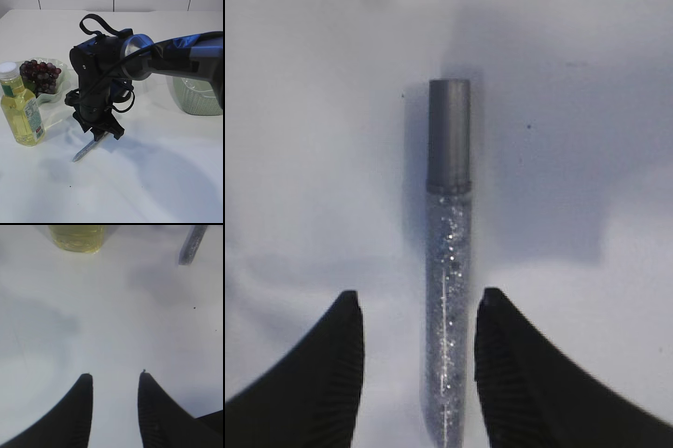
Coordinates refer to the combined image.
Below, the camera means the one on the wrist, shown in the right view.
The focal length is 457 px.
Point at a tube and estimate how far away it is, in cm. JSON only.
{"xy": [446, 281], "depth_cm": 14.1}
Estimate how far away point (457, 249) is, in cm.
14.0
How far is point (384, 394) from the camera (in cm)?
17.3
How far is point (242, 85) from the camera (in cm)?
15.1
